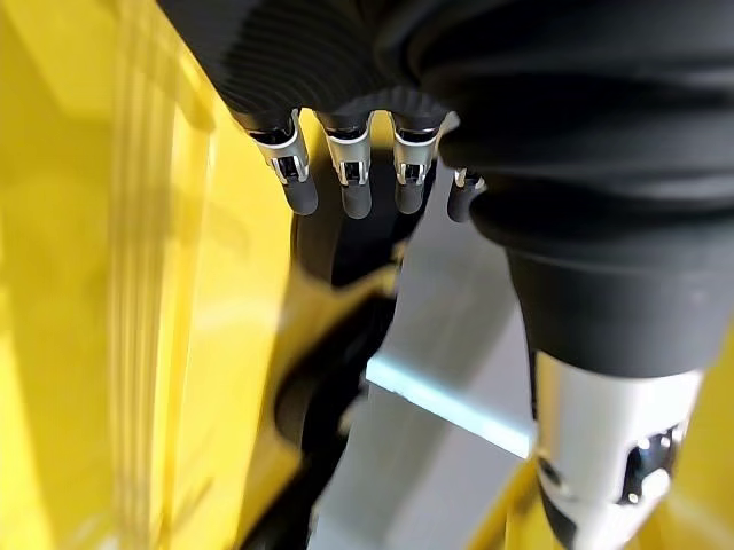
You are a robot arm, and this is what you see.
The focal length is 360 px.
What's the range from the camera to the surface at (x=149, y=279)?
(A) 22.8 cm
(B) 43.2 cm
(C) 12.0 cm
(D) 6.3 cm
A

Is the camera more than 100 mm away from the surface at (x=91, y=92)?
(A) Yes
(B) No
A

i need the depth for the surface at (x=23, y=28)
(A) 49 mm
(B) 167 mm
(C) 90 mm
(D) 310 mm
B

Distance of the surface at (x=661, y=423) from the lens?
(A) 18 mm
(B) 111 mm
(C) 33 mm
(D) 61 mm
D

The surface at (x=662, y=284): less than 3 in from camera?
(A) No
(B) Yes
B

